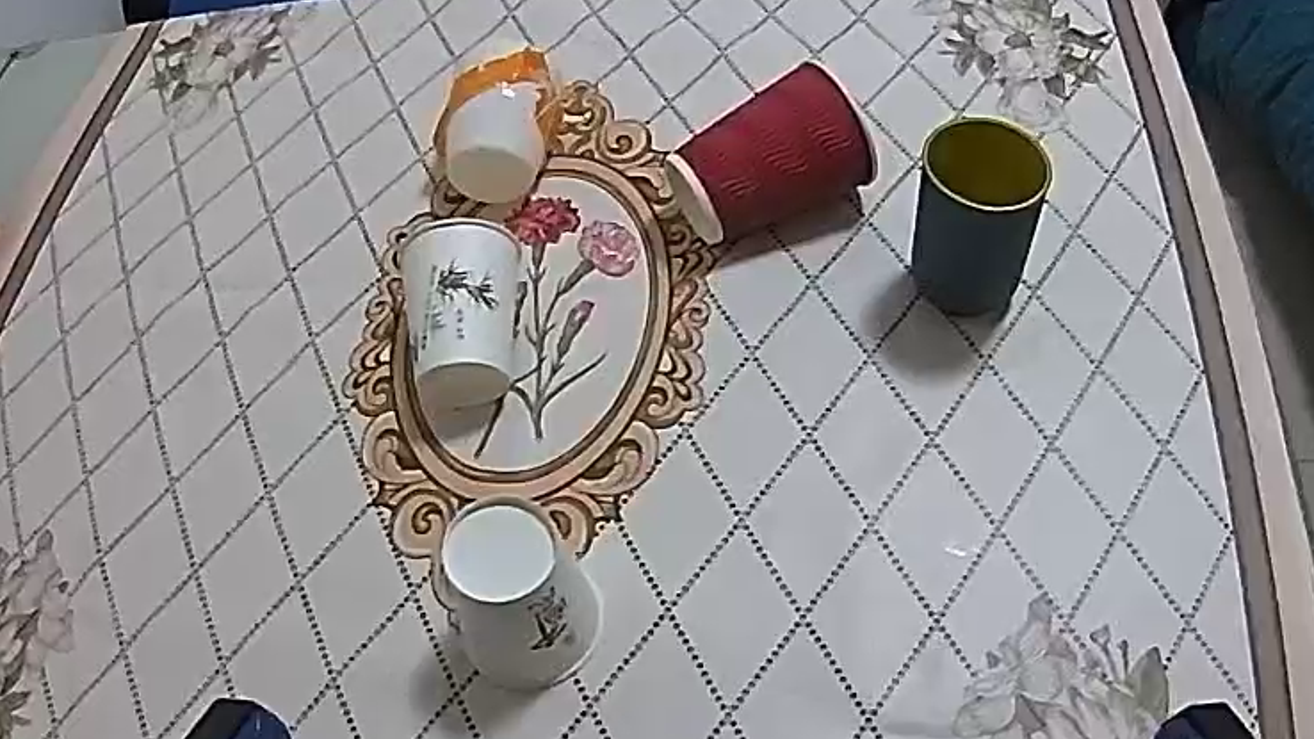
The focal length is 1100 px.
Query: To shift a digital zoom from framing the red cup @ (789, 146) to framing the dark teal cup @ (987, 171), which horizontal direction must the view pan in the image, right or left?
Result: Right
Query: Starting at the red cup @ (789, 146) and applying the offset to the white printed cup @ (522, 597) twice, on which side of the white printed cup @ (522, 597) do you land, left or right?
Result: Left
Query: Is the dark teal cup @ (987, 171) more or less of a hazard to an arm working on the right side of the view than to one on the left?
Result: More
